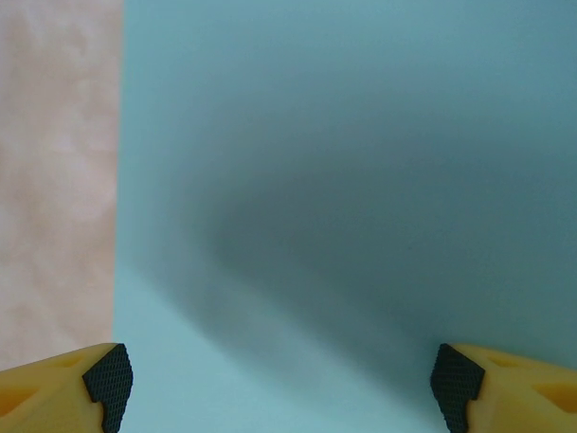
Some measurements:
[request] I'd like to know the distance between the point at (x=572, y=188) and the point at (x=429, y=63). (in m) No need to be exact.
[reply] 0.04
[request] I'd like to know the distance between the point at (x=70, y=87) and the point at (x=171, y=198). (in m) No need to be exact.
[reply] 0.06
[request] I'd like to know the distance between the point at (x=19, y=253) and the point at (x=123, y=357). (in m) No need to be exact.
[reply] 0.09
